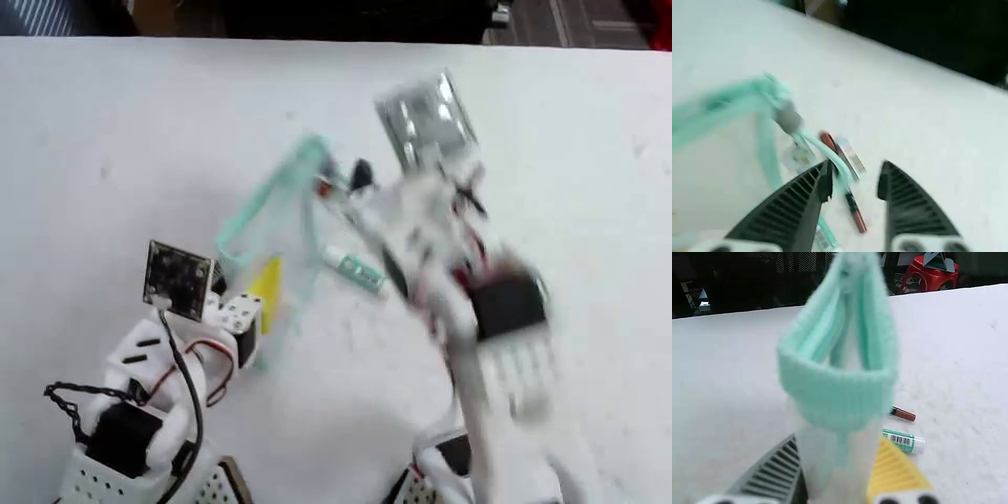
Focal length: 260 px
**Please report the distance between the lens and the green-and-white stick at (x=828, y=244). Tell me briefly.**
28.7 centimeters.

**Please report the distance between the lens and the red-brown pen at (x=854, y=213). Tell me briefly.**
31.0 centimeters.

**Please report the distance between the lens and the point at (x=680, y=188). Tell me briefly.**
32.3 centimeters.

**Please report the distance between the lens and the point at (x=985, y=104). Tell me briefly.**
43.7 centimeters.

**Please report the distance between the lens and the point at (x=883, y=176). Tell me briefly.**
12.1 centimeters.

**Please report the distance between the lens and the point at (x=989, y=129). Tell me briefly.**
40.8 centimeters.

